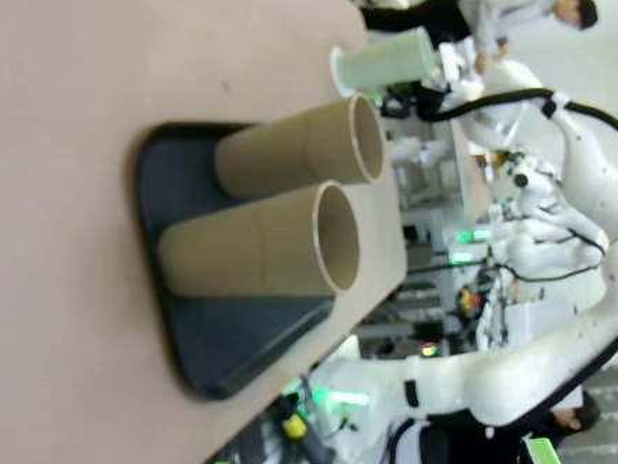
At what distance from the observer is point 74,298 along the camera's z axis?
1.133 feet

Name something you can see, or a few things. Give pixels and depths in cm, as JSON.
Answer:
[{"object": "tray", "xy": [196, 336], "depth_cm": 45.7}, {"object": "tan cups", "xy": [266, 239], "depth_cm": 36.4}]

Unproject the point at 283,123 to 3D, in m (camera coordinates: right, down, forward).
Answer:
(-0.025, -0.103, 0.478)

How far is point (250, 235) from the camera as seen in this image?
1.223ft

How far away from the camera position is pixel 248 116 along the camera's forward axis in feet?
1.946

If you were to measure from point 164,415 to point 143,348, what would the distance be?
6.2 cm

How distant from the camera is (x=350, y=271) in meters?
0.407

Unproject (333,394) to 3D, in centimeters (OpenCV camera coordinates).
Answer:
(4.5, 31.4, 94.9)

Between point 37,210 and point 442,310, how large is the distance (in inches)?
81.67

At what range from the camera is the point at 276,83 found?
664mm

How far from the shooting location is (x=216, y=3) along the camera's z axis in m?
0.552

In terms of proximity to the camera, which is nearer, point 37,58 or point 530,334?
point 37,58

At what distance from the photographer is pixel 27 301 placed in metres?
0.308

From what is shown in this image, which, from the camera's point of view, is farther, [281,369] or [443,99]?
[443,99]

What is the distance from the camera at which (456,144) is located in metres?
2.074

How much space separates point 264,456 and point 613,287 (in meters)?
0.685

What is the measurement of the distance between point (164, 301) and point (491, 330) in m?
2.291

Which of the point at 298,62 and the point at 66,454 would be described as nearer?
the point at 66,454
